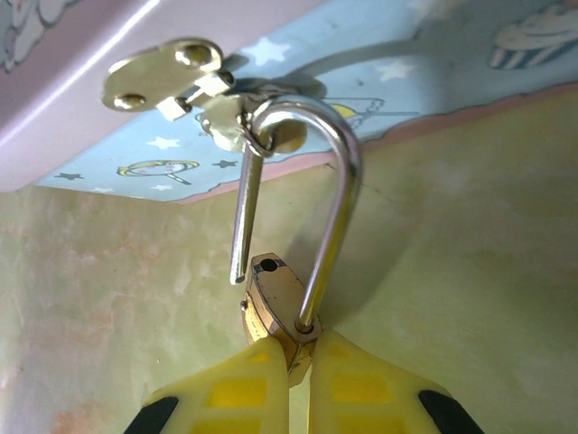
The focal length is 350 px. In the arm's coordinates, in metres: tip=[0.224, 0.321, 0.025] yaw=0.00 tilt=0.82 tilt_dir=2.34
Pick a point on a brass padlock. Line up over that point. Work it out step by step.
Brass padlock: pixel (276, 306)
Spot straight below the gripper: (328, 343)
Gap right in the picture ≈ -0.005 m
Gap up in the picture ≈ 0.013 m
Picture right, in the arm's axes = (cos(yaw), sin(yaw)) = (cos(0.00), sin(0.00)) = (1.000, 0.000)
Picture up, in the arm's axes = (-sin(yaw), cos(yaw)) = (0.000, 1.000)
Move = gap right × picture right + gap up × picture up = -0.005 × (1.000, 0.000) + 0.013 × (0.000, 1.000) = (-0.005, 0.013) m
New position = tip + move = (0.224, 0.321) + (-0.005, 0.013) = (0.219, 0.334) m
Distance to move = √((-0.005)² + 0.013²) = 0.014 m
Lined up before moving (within 0.02 m)? 0.014 < 0.02, so yes
